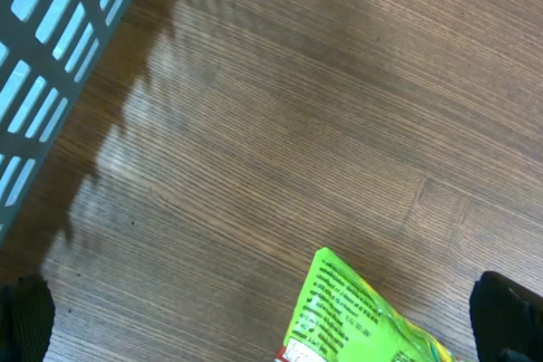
- Would the gripper have to move left or right to meet the green packet at [350, 340]?
- right
- What distance separates the green packet at [350, 340] from the camera (m)?
- roughly 0.251 m
- To aim the TCP right at the green packet at [350, 340], is that up or down in the image?
- down
